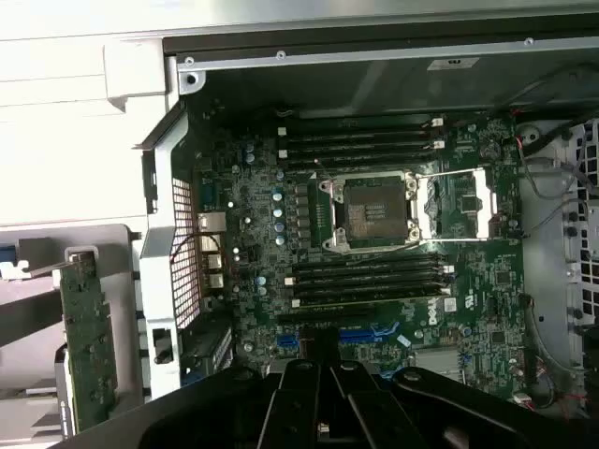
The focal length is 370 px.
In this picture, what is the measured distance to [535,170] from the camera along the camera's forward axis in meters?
0.369

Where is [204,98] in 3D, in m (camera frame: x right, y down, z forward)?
(-0.062, -0.087, 0.244)

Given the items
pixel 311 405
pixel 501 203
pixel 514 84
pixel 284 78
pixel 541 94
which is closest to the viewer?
pixel 311 405

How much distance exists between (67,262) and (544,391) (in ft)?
1.506

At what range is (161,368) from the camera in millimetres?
202

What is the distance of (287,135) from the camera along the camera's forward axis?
338 millimetres

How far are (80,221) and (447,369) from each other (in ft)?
1.282

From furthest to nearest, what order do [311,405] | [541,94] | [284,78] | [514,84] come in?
[541,94] → [514,84] → [284,78] → [311,405]

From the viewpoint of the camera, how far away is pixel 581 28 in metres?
0.204

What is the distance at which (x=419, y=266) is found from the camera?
351 mm

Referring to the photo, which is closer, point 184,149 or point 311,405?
point 311,405

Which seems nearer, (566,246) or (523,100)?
(523,100)

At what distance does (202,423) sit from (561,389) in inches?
16.05

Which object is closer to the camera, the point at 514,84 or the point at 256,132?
the point at 514,84

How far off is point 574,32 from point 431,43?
0.081m

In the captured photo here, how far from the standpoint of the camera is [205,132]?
271 millimetres

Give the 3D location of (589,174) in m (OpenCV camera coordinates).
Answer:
(0.276, -0.052, 0.346)

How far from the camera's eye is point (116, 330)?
0.366 metres

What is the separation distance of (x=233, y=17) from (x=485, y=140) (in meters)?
0.267

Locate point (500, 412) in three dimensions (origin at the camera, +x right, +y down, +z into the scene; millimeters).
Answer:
(47, 42, 84)

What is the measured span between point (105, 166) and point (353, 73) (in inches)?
10.31

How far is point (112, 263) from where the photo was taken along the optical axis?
1.132 ft

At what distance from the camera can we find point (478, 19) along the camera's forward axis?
199 millimetres
